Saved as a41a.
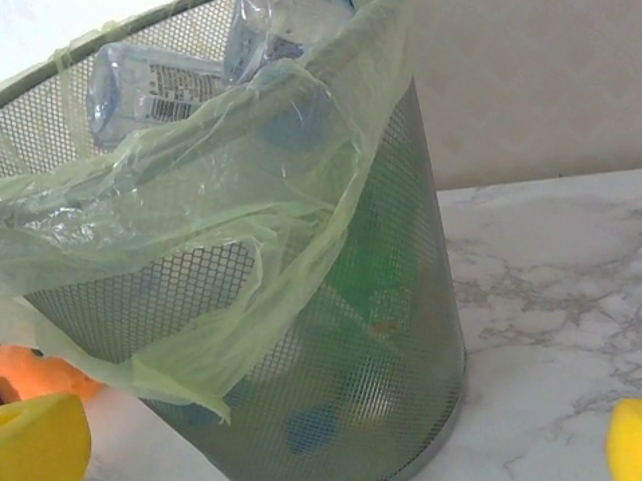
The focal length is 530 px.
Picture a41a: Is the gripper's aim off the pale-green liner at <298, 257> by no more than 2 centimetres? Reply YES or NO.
NO

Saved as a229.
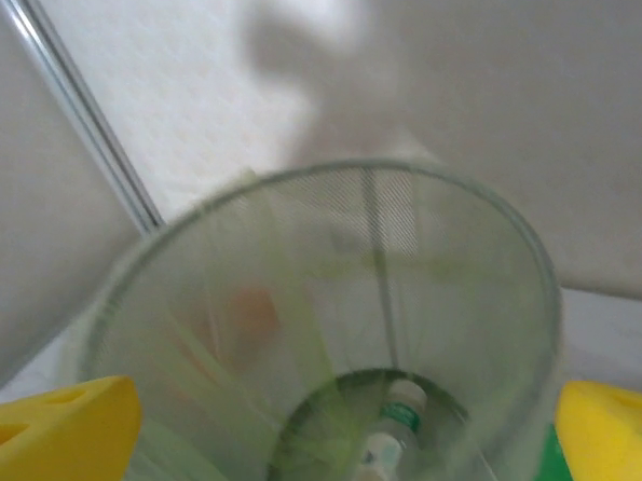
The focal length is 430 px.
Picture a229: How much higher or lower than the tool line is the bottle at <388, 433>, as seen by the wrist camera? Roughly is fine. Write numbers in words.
down by twenty-seven centimetres

